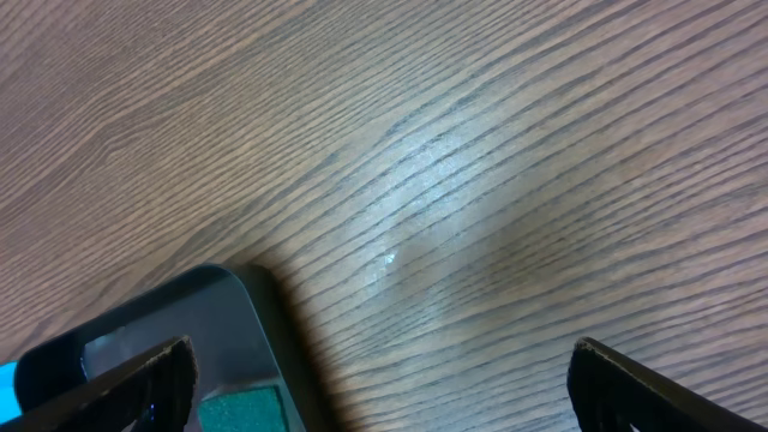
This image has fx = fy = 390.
The left-right offset of the green sponge at (246,412) with respect to the end effector is 0.085 m left.
To aim directly at the green sponge at (246,412), the end effector must shift, in its own camera frame, down.
